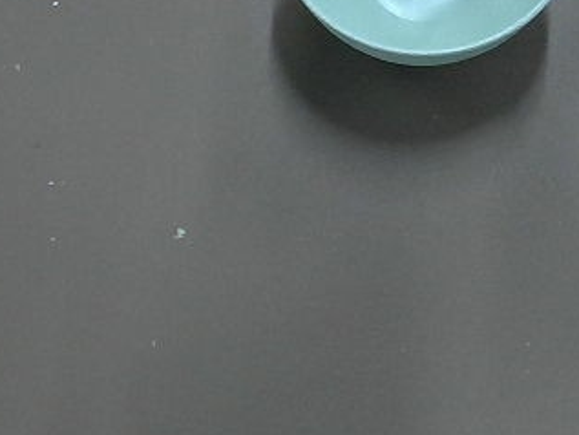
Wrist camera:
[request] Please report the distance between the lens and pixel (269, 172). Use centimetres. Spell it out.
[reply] Forty-one centimetres.
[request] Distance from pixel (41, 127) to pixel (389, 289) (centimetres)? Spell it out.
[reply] Nineteen centimetres.
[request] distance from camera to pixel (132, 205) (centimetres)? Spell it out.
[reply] Forty-one centimetres.
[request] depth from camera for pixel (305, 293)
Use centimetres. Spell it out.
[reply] Thirty-nine centimetres.
